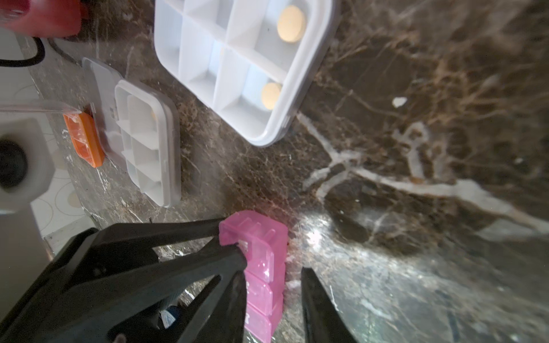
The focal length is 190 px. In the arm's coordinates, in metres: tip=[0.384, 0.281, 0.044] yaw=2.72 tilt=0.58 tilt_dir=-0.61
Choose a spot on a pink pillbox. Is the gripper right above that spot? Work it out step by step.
Pink pillbox: at (261, 252)
Going straight down, the gripper lands at: (301, 242)
Error right in the image ≈ -0.014 m
Error up in the image ≈ 0.002 m
Image right, in the arm's axes = (cos(yaw), sin(yaw)) = (cos(2.72), sin(2.72)) = (-0.912, 0.409)
Image up, in the arm's axes = (-sin(yaw), cos(yaw)) = (-0.409, -0.912)
Move = error right · image right + error up · image up = -0.014 · (-0.912, 0.409) + 0.002 · (-0.409, -0.912) = (0.012, -0.008) m
New position = tip + move = (0.384, 0.281) + (0.012, -0.008) = (0.396, 0.273) m
Length of the move = √(0.012² + (-0.008)²) = 0.014 m
Lined up (within 0.02 m)? 0.014 < 0.02, so yes
